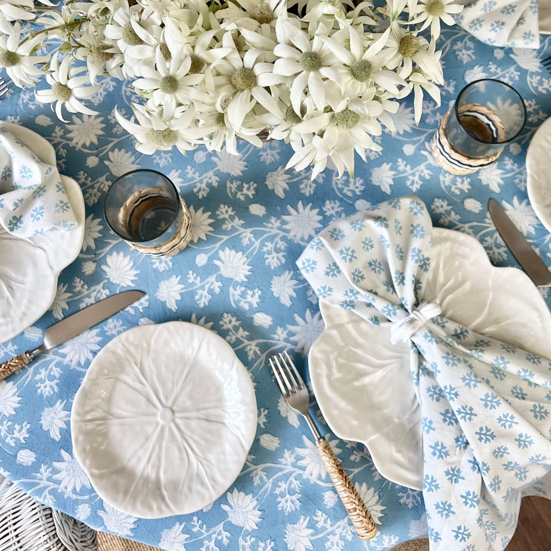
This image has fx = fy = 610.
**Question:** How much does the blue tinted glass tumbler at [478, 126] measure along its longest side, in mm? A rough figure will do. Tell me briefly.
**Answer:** Roughly 113 millimetres.

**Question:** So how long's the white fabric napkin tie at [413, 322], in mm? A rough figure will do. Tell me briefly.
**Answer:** Roughly 59 millimetres at its longest.

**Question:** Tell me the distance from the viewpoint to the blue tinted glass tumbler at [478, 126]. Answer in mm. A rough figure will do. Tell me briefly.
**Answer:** Roughly 667 millimetres from the viewpoint.

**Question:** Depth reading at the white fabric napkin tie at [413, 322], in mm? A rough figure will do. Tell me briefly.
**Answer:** It's about 602 millimetres away.

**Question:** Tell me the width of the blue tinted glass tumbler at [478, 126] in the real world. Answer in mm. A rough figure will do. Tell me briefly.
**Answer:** Somewhere near 69 millimetres.

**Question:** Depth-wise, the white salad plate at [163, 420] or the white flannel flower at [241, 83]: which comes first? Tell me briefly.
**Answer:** The white flannel flower is nearer.

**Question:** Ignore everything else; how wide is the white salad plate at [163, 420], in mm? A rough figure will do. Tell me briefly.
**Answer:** About 204 millimetres, judging by the image.

